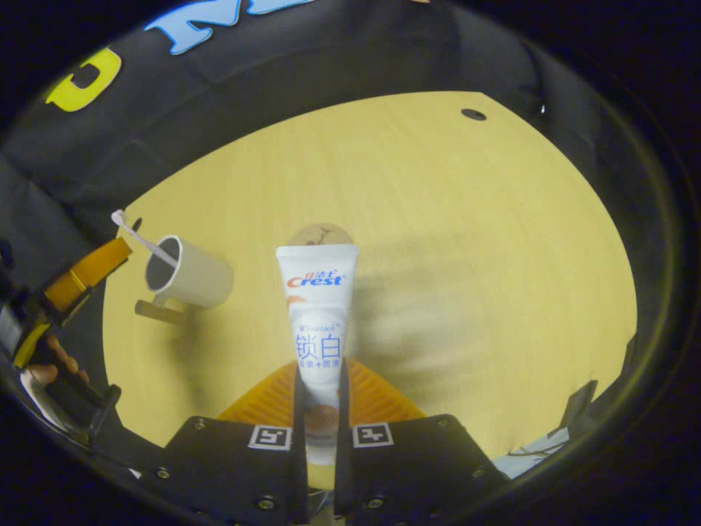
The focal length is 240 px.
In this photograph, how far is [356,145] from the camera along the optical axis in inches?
14.57

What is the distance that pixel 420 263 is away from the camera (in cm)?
26.9

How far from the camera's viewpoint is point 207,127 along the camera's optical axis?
47.1 centimetres

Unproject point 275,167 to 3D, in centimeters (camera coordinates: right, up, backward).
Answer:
(-12.9, 20.3, -39.7)

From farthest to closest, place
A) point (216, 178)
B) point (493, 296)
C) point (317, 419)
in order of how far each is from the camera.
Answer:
point (216, 178), point (493, 296), point (317, 419)

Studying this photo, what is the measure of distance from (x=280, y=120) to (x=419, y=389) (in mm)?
704

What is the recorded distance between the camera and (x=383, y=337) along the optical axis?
0.246 metres

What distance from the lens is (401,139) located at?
353 mm

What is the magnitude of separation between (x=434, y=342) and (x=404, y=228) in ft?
0.505

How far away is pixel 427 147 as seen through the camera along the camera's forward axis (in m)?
0.333

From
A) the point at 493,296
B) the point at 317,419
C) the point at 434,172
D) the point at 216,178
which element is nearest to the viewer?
the point at 317,419

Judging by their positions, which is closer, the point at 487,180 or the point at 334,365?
the point at 334,365

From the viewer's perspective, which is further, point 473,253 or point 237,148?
point 237,148

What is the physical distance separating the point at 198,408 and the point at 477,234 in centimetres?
47.9

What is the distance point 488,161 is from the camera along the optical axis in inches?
11.72

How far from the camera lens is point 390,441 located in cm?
6.0

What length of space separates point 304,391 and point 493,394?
0.711 feet

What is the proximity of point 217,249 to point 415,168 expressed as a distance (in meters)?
0.338

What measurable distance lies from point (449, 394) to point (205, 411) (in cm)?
33.8

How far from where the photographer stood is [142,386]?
0.916ft

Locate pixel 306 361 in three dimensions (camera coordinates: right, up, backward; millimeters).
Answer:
(-22, -57, -114)

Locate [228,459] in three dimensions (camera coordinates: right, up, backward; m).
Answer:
(-0.035, -0.070, -0.042)

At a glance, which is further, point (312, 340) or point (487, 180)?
point (487, 180)
